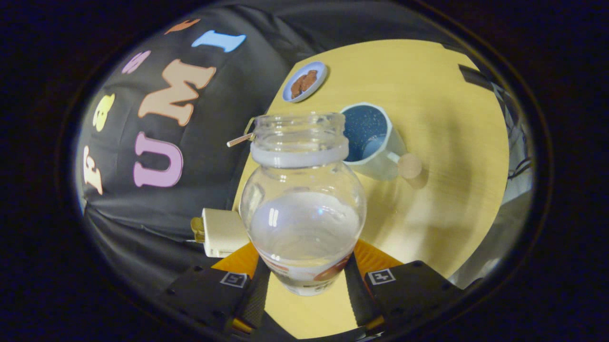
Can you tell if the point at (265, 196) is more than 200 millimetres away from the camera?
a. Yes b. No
b.
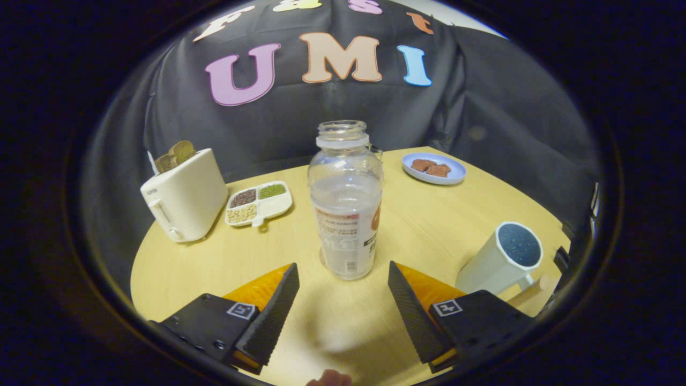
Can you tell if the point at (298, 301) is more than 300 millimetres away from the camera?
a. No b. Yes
a.
